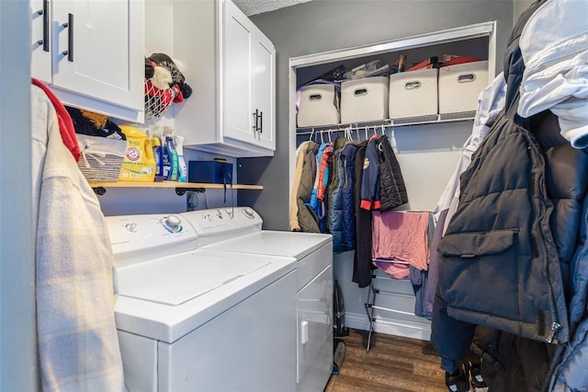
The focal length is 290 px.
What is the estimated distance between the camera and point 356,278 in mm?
2258

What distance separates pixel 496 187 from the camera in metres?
0.90

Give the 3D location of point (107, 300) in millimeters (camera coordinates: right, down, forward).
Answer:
(-489, 273, 751)

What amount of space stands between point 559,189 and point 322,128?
1939mm

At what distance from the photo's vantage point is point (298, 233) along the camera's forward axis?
2184mm

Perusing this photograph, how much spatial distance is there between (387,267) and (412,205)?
0.59 m

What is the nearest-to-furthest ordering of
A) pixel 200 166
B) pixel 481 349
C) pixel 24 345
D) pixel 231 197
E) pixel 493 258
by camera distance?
pixel 24 345 → pixel 493 258 → pixel 481 349 → pixel 200 166 → pixel 231 197

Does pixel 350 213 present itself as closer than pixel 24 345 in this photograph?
No

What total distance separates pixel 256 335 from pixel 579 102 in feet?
3.73

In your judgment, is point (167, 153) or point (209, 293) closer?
point (209, 293)

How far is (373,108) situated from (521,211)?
1.66 metres

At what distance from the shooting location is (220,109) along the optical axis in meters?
1.68

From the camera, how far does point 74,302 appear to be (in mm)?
684

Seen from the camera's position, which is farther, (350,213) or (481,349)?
(350,213)

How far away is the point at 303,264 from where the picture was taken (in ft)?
4.91

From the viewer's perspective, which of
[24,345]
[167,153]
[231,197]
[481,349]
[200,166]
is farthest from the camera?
[231,197]

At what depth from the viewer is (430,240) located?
2.21m

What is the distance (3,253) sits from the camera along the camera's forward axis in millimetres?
359

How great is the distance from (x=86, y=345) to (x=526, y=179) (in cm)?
125

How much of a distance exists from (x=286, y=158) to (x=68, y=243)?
179 centimetres

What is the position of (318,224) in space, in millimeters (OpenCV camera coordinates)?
(195, 225, 2303)

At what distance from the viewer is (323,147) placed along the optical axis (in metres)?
2.37

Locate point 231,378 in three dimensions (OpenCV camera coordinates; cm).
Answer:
(-19, 57, 90)
